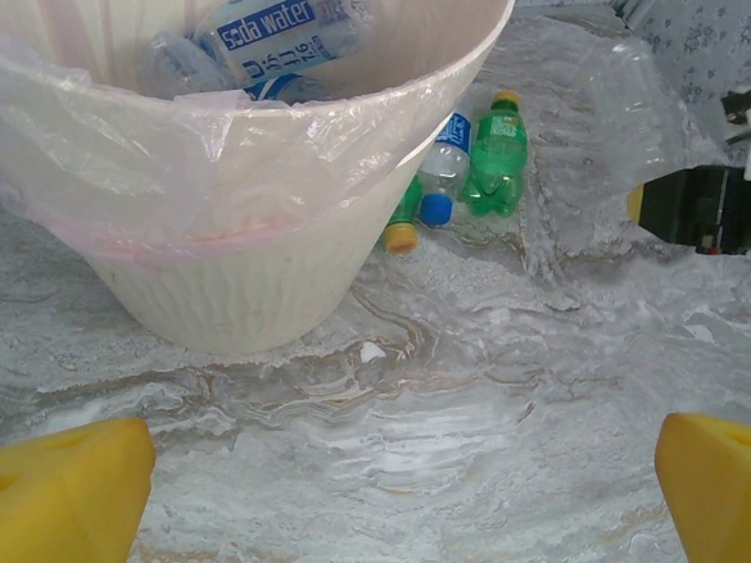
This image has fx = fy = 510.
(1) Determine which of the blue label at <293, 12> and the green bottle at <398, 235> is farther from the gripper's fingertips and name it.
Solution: The green bottle
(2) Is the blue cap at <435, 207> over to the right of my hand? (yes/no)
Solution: Yes
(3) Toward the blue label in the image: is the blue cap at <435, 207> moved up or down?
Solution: Up
